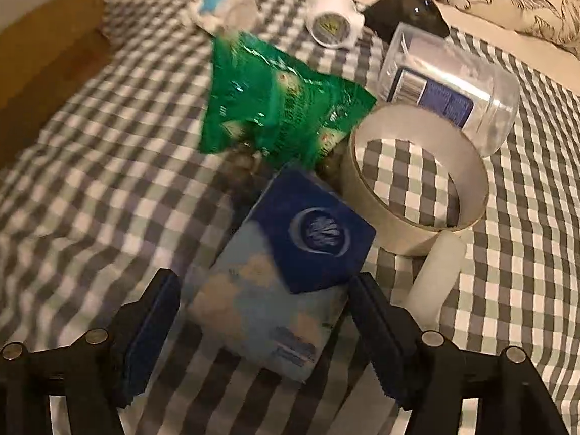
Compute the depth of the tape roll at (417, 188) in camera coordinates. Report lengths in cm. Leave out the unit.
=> 16.5
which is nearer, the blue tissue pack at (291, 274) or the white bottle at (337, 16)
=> blue tissue pack
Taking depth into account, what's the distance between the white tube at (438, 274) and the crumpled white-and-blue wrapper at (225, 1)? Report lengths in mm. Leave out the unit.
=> 230
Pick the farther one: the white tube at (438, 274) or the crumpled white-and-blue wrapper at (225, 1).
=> crumpled white-and-blue wrapper
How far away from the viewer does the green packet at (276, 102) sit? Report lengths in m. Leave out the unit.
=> 0.145
